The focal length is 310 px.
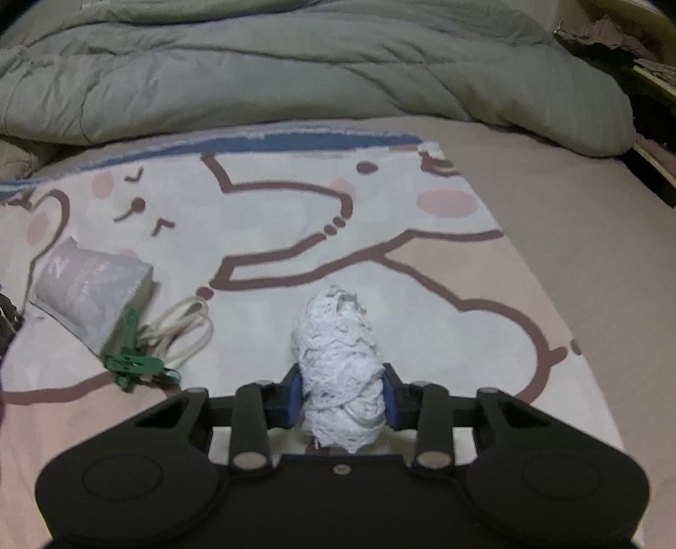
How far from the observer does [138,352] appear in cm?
17.4

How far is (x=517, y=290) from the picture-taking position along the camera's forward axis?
0.761ft

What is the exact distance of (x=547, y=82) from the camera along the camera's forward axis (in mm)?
514

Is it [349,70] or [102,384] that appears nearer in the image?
[102,384]

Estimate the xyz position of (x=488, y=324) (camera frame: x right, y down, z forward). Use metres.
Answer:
(0.106, 0.023, 0.216)

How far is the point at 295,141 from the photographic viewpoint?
1.170 feet

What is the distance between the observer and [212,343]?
193 millimetres

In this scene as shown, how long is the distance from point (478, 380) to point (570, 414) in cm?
7.7

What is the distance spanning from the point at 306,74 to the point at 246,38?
0.137m

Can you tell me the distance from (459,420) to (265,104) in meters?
0.493

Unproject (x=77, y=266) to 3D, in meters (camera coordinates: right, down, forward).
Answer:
(-0.214, -0.021, 0.183)

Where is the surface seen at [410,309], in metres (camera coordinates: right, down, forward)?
(0.047, 0.012, 0.224)

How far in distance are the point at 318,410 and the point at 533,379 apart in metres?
0.157

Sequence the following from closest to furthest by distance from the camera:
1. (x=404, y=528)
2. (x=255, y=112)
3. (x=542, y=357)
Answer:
(x=404, y=528)
(x=542, y=357)
(x=255, y=112)

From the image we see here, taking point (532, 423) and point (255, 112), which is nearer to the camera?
point (532, 423)

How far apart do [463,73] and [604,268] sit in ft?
1.403

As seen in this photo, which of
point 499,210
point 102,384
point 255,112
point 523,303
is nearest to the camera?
point 102,384

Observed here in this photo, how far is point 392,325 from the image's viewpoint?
8.45 inches

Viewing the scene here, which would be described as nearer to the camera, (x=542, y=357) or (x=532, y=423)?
(x=532, y=423)

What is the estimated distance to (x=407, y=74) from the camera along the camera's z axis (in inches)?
17.67

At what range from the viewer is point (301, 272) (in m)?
0.239

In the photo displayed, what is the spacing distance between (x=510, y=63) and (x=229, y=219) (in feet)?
2.304

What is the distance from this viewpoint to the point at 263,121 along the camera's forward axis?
1.430 ft
